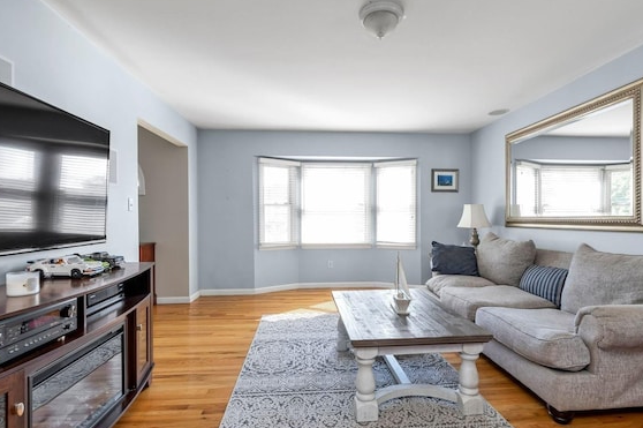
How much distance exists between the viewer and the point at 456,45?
243 cm

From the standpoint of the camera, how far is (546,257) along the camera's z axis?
320 cm

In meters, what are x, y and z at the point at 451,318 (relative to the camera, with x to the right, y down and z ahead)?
(0.87, 0.70, 2.17)

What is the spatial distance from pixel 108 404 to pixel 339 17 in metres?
2.59

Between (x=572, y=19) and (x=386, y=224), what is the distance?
3613 millimetres

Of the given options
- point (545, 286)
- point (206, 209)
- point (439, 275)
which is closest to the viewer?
point (545, 286)

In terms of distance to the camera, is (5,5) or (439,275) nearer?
(5,5)

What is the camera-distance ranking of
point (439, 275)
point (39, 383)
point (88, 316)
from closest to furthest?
1. point (39, 383)
2. point (88, 316)
3. point (439, 275)

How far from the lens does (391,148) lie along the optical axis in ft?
16.6

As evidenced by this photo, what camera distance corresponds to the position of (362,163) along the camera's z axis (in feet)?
17.7

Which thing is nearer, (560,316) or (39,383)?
(39,383)

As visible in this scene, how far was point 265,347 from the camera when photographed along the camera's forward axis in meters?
2.99

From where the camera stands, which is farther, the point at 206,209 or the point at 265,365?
the point at 206,209

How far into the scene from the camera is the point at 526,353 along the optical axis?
2.02 meters

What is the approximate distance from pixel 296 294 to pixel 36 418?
12.1ft

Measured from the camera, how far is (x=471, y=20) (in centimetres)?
211

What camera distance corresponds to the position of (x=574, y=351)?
6.01 feet

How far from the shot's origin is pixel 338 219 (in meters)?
5.42

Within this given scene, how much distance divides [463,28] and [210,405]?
2964mm

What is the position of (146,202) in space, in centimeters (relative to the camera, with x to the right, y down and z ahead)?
(-230, -15, 451)

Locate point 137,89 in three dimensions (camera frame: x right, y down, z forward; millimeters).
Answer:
(-1679, -1139, 3144)

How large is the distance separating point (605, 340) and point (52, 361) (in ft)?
8.86

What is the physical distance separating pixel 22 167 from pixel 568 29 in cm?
331
